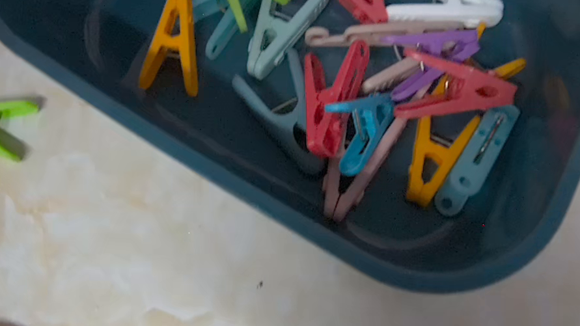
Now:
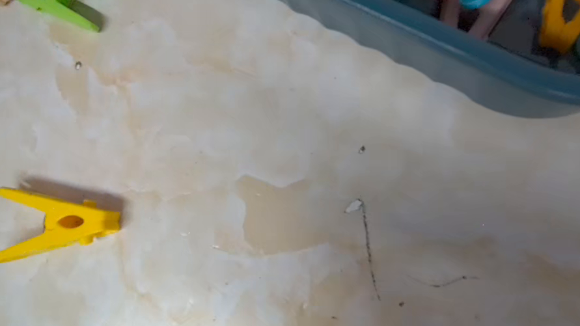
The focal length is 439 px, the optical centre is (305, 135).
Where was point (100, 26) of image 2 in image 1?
[21, 156]
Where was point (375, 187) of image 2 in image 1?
[269, 321]
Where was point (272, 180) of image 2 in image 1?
[178, 313]
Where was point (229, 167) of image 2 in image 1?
[138, 300]
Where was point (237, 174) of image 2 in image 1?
[146, 306]
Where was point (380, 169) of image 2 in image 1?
[275, 303]
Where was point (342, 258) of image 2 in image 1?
out of view
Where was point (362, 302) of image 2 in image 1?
out of view
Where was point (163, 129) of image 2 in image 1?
[76, 261]
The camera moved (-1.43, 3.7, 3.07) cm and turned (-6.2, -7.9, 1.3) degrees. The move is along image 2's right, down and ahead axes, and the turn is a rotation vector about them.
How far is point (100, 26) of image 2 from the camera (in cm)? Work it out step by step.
Match in image 1: (21, 156)
Lens distortion: small, but non-square pixels can throw off triangulation
Estimated depth ≈ 21.3 cm
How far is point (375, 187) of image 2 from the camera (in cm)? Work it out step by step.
Match in image 1: (269, 321)
Lens distortion: small, but non-square pixels can throw off triangulation
Estimated depth ≈ 17.4 cm
